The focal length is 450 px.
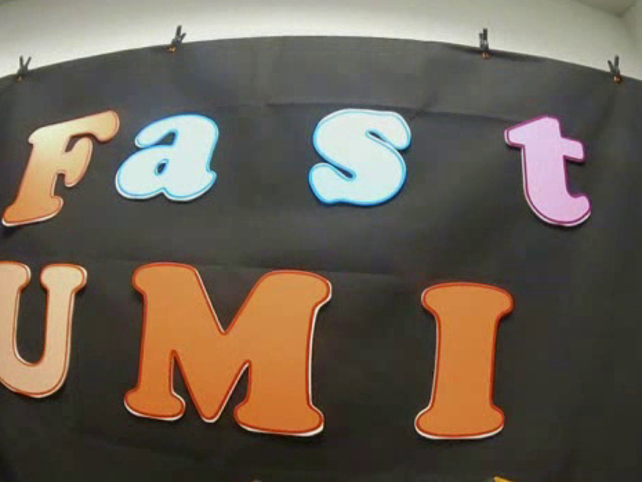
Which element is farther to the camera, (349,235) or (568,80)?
(568,80)

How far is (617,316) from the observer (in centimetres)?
68.7

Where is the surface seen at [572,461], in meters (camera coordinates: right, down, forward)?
(0.439, 0.435, 0.593)

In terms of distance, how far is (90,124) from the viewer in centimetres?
90.5

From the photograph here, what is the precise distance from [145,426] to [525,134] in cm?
97.0

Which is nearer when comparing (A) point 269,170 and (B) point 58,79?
(A) point 269,170

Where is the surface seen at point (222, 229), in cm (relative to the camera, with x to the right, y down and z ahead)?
(-17.6, -2.5, 77.8)

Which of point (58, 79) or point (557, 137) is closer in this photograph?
point (557, 137)

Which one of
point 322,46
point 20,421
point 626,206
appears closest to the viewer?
point 20,421

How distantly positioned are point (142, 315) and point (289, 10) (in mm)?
1627

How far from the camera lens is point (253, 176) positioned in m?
0.83

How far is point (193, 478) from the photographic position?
614 mm

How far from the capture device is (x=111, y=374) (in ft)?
2.22

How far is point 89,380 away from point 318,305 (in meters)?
0.44

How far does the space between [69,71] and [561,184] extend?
127.8cm

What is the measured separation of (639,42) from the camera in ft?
5.55

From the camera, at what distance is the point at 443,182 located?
0.80 m

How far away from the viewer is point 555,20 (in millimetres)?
1768

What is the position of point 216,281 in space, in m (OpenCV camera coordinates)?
(-0.180, 0.074, 0.737)

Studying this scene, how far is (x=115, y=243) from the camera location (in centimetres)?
77.3

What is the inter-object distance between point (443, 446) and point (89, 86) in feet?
4.01

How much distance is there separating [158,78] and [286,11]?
1018 millimetres

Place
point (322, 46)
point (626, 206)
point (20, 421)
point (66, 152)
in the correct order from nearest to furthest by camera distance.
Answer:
point (20, 421) → point (626, 206) → point (66, 152) → point (322, 46)
